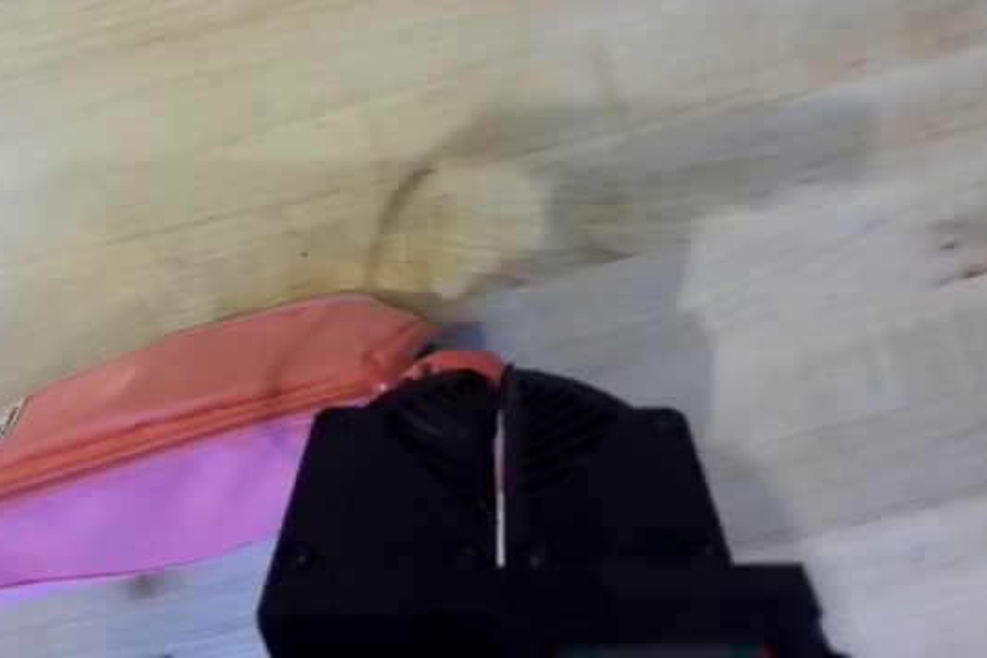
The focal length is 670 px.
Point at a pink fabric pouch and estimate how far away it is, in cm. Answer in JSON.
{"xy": [8, 494], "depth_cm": 22.2}
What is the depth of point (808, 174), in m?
0.272
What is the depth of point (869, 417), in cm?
27.9
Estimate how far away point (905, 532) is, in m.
0.283
